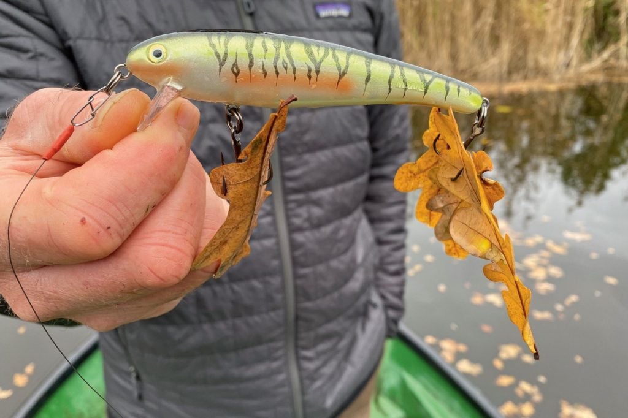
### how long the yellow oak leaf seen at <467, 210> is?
Somewhere around 11.3 cm.

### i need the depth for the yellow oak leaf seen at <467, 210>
The depth is 22.5 cm.

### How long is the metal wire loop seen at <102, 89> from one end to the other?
Around 3.0 cm long.

